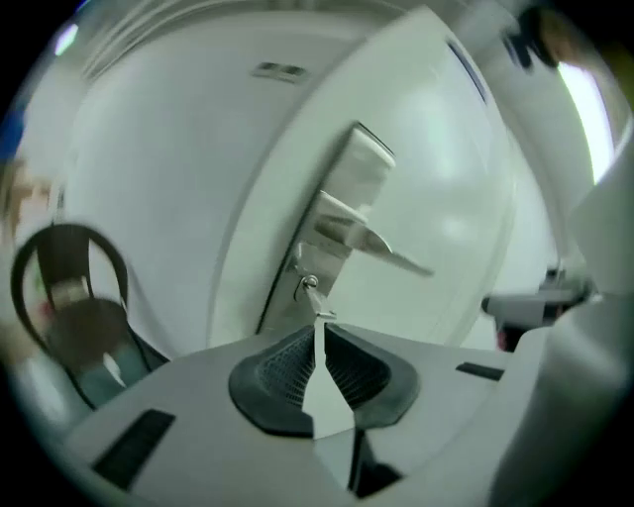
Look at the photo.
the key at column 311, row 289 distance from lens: 6.9 inches.
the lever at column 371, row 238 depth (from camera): 5.2 inches.
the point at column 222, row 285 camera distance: 6.0 inches.
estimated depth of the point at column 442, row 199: 8.8 inches.
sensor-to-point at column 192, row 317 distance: 5.9 inches.
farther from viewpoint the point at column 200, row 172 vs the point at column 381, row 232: The point at column 381, row 232.
